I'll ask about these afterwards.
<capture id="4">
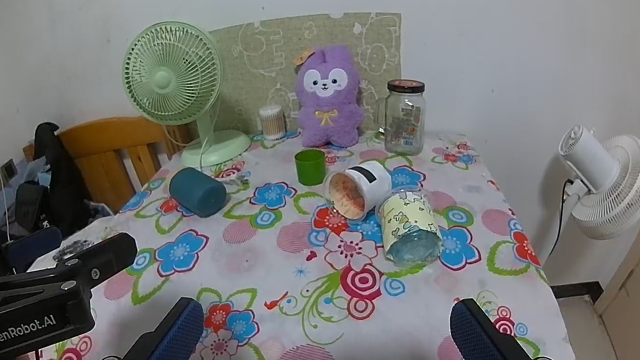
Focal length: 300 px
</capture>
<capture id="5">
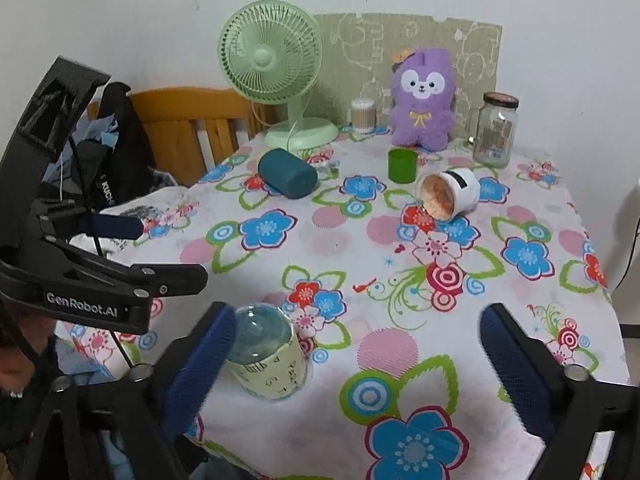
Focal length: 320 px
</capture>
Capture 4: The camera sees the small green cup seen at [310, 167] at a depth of 0.481 m.
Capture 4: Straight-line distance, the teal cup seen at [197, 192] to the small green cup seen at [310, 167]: 0.185 m.
